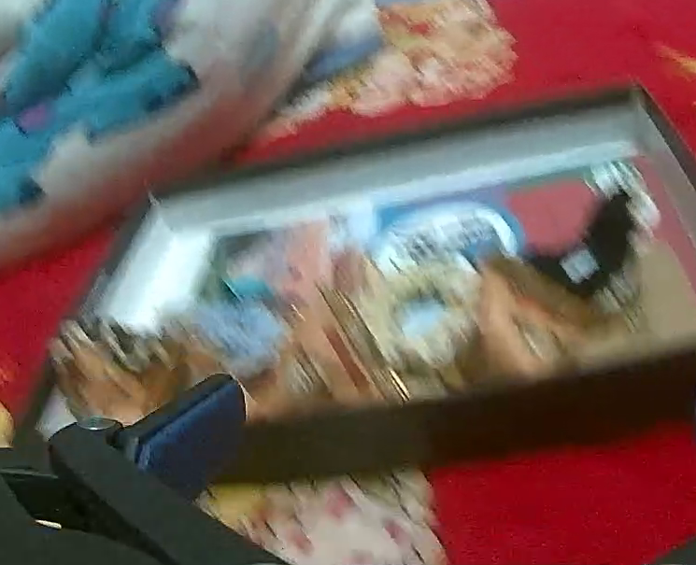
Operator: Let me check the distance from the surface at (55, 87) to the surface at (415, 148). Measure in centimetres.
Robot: 27.8cm
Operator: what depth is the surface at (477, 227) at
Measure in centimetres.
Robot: 36.1cm
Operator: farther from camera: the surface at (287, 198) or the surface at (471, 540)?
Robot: the surface at (287, 198)
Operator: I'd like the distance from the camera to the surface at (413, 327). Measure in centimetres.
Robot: 29.8cm
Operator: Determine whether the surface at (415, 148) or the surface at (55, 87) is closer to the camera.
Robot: the surface at (415, 148)
